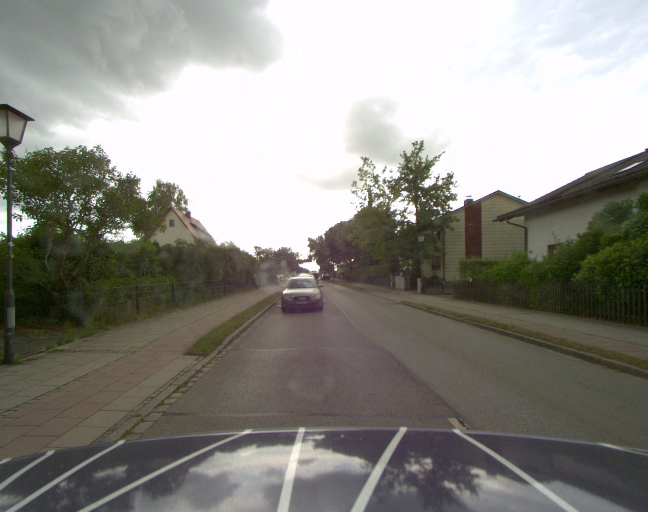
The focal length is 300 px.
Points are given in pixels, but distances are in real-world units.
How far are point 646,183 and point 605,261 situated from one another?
246 inches

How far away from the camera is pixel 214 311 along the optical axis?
12.1 metres

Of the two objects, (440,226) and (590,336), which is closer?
(590,336)

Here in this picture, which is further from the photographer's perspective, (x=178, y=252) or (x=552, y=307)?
(x=178, y=252)

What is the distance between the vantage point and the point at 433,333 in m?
8.30

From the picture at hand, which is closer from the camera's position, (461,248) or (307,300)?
(307,300)

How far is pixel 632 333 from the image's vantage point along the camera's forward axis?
7574 millimetres

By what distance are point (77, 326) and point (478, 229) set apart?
2978cm

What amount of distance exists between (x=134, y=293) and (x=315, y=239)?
6110 centimetres

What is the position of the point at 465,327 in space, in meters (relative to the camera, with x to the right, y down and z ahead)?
(4.13, 2.14, 9.11)

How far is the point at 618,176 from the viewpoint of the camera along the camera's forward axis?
44.0 ft

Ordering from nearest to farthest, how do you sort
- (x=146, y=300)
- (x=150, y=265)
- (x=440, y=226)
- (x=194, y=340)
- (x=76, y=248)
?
1. (x=194, y=340)
2. (x=76, y=248)
3. (x=146, y=300)
4. (x=150, y=265)
5. (x=440, y=226)

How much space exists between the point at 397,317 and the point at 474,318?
2478mm

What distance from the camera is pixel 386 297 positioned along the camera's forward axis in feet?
66.0

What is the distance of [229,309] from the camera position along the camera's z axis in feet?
42.6

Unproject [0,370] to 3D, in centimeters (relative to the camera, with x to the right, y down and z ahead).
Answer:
(-522, 184, 432)

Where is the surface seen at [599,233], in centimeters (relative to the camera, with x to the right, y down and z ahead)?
(825, -62, 982)

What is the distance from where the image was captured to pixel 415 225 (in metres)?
30.1

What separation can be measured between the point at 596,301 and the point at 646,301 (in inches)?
35.7

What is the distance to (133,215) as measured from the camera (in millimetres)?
7258

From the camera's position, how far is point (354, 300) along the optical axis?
18097 millimetres

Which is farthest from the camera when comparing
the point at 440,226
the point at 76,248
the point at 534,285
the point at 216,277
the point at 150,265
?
the point at 440,226

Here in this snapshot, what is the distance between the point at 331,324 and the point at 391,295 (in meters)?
13.0
